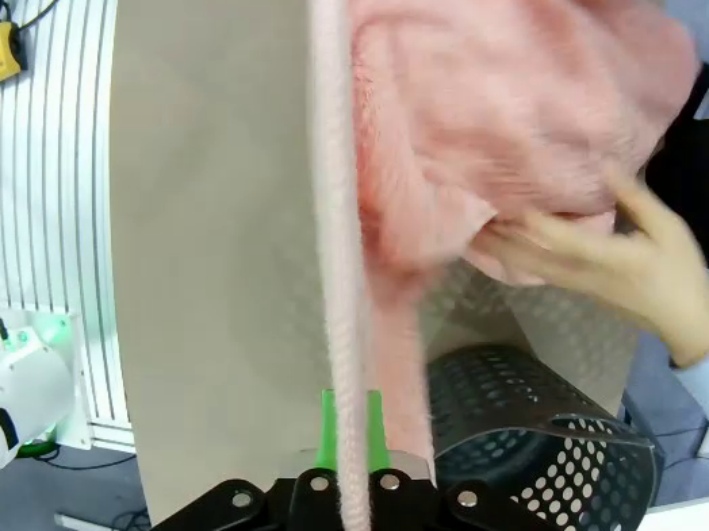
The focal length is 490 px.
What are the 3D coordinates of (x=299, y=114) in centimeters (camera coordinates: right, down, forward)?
(-5.2, -14.6, 45.4)

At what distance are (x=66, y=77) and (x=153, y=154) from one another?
27.9 cm

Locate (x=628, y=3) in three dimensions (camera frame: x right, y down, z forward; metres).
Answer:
(0.235, -0.227, 0.330)

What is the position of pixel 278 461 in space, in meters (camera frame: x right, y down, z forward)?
(-0.089, 0.230, 0.537)

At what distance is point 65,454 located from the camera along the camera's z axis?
162.5 cm

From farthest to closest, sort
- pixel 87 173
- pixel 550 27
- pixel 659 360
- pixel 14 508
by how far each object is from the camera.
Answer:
pixel 14 508 > pixel 659 360 > pixel 87 173 > pixel 550 27

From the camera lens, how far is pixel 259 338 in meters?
0.503

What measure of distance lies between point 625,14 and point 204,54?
15.43 inches

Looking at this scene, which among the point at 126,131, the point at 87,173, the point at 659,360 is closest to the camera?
the point at 126,131

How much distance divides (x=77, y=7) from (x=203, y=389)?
1.842ft

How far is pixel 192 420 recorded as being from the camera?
52.7 centimetres

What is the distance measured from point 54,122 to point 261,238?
39.6 cm

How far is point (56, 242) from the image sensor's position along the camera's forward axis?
0.624 metres

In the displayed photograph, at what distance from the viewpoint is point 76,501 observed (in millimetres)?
1670

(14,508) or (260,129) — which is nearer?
(260,129)

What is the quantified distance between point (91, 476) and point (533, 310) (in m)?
1.874

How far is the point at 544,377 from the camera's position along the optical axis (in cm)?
39.8

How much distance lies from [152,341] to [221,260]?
0.127 m

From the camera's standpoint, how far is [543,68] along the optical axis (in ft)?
1.094

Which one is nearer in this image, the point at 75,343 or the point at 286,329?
the point at 286,329

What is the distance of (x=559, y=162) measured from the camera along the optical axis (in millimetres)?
328

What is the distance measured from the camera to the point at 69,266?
0.633m

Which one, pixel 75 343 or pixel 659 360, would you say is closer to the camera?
pixel 75 343
